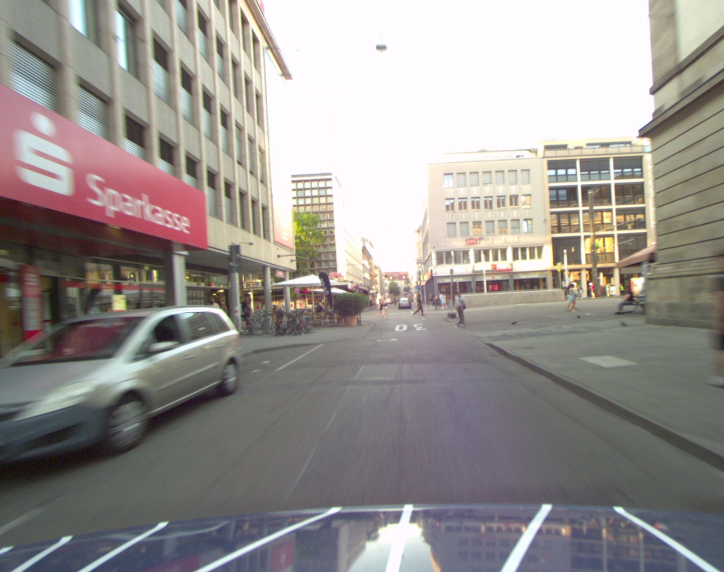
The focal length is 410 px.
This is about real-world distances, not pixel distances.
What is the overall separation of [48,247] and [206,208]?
6.38m

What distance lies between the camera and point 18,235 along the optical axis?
10.4 m

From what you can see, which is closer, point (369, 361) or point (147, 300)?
point (369, 361)

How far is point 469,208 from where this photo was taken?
52.2 m

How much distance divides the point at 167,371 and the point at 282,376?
413 centimetres

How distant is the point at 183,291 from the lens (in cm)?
1599

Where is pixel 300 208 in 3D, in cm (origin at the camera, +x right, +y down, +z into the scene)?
(-750, -996, 5479)

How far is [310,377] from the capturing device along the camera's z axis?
30.0 ft

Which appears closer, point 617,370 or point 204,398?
point 204,398

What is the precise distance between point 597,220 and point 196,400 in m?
61.2

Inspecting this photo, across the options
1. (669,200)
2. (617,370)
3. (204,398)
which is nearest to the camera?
(204,398)

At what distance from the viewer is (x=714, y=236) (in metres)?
9.92

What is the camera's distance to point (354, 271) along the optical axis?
66431 mm

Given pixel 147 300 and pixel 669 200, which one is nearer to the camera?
pixel 669 200

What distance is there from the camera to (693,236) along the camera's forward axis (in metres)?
10.7

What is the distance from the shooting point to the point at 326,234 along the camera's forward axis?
2130 inches

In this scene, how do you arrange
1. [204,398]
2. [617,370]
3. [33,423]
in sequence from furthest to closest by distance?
1. [617,370]
2. [204,398]
3. [33,423]

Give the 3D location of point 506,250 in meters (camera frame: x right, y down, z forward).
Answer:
(19.03, -4.64, 51.40)

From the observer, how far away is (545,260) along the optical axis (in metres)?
50.8

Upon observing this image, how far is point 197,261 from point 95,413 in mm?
18052

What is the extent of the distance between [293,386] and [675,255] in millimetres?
11771

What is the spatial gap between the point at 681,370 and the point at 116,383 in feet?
27.9

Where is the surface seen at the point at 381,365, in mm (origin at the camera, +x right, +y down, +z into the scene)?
(542, 1964, 10048)
